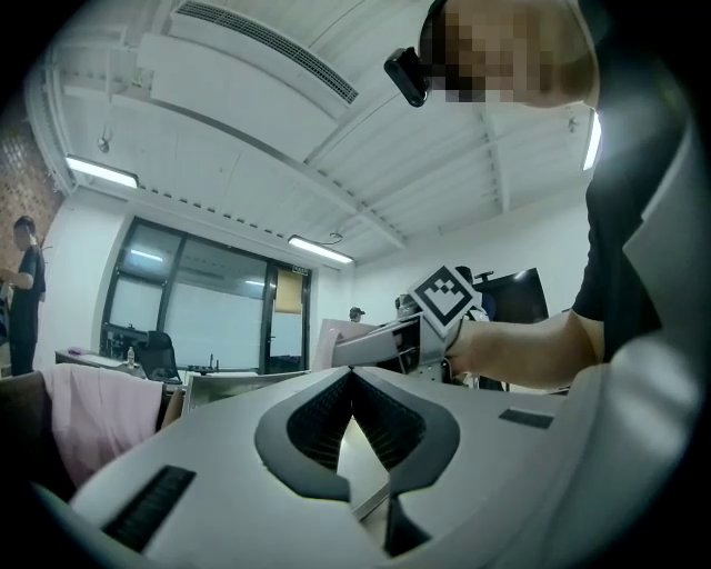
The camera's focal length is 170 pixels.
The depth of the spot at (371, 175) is 184 centimetres.
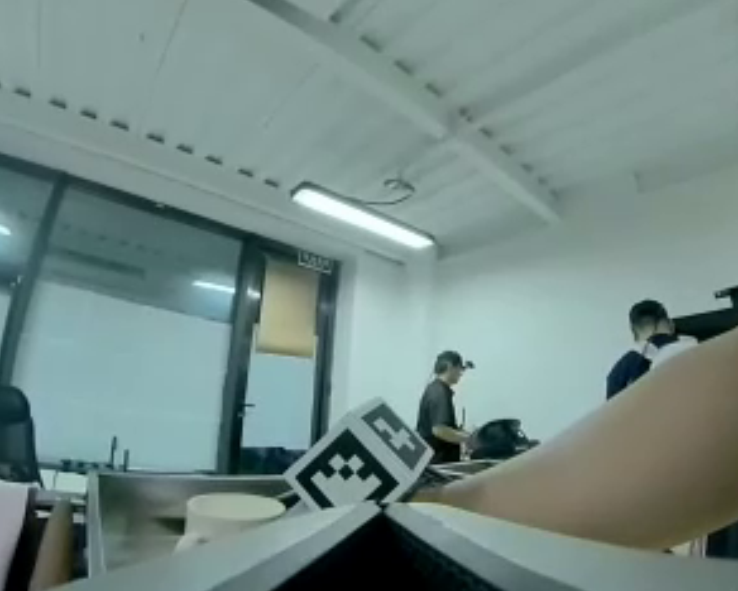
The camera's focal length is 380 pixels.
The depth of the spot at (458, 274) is 366 centimetres.
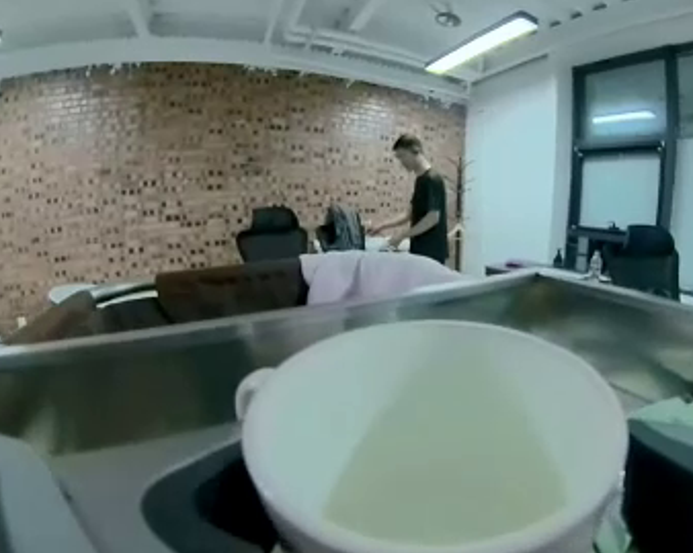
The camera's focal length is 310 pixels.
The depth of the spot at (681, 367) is 12 centimetres.
